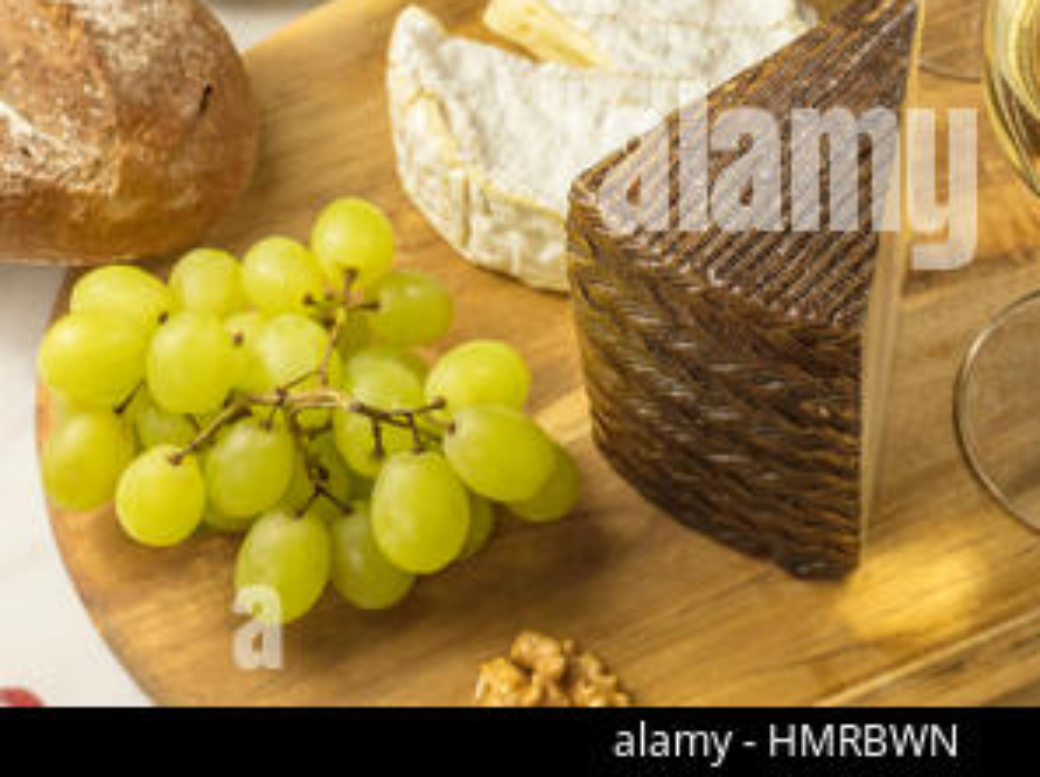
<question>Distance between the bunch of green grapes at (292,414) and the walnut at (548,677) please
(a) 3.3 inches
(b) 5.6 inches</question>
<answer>a</answer>
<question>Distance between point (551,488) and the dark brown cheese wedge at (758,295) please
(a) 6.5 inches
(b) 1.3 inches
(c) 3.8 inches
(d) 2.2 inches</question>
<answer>c</answer>
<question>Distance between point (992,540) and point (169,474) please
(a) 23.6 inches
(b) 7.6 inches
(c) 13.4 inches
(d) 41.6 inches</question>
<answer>b</answer>
